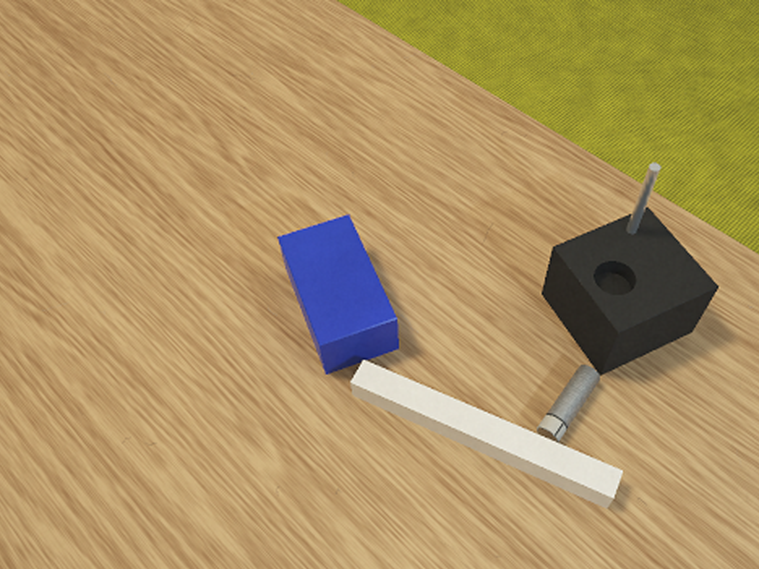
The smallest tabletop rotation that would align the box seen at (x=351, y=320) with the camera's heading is 17°.
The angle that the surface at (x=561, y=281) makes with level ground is 90°.
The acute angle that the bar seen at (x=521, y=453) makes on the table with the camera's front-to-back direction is 59°.
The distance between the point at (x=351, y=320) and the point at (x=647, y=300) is 0.17 m.
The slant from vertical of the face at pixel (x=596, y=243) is 90°.
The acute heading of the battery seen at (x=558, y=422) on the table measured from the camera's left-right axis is 52°.
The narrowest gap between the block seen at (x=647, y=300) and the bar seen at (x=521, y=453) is 0.06 m.
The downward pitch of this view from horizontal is 56°.
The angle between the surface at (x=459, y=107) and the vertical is 90°.
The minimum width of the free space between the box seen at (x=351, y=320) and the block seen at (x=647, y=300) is 0.10 m.
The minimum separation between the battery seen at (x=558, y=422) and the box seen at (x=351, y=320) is 0.10 m.
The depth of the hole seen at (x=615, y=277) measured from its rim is 0.01 m.
